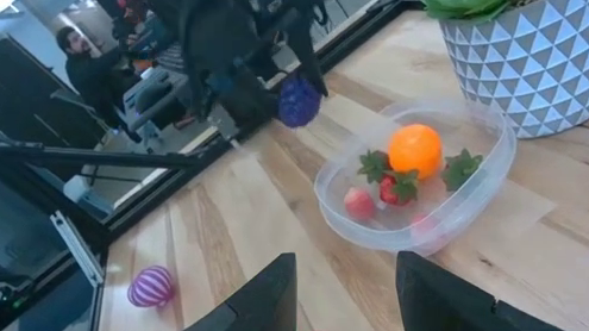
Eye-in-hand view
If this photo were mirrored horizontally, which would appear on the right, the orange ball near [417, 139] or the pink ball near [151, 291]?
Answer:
The pink ball.
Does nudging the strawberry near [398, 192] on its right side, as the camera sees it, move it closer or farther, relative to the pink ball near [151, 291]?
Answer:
Closer.
